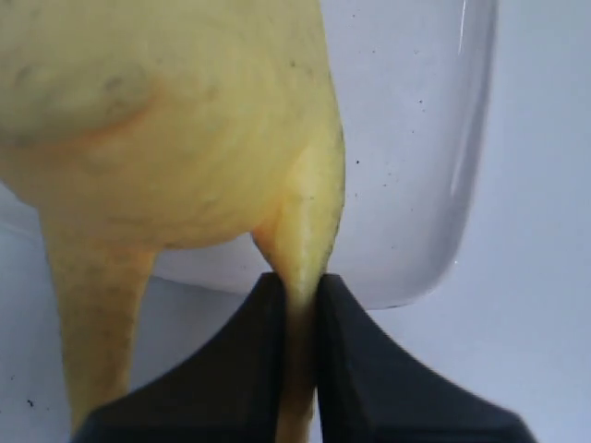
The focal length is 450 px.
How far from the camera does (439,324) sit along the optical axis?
0.198m

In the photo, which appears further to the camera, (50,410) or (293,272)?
(50,410)

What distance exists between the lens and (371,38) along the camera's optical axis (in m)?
0.238

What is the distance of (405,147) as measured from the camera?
0.221 m

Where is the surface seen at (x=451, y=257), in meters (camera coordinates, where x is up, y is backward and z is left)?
(-0.025, -0.204, -0.070)

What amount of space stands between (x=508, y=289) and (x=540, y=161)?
0.064 meters

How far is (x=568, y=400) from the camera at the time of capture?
0.187m

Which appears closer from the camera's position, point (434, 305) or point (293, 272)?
point (293, 272)

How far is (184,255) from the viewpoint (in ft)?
0.688

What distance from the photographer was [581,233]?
0.206 meters

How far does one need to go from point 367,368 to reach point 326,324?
0.063 feet

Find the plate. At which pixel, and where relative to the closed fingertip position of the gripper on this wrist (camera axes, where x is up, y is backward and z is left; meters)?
(416,185), offset (0.042, -0.095, -0.056)

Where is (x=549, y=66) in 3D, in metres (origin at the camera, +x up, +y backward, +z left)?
(0.068, -0.230, -0.128)

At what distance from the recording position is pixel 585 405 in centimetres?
18.6

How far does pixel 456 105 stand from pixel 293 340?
0.589ft

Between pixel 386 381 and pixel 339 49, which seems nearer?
pixel 386 381

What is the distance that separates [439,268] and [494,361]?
0.143 feet

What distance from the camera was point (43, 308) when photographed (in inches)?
8.08
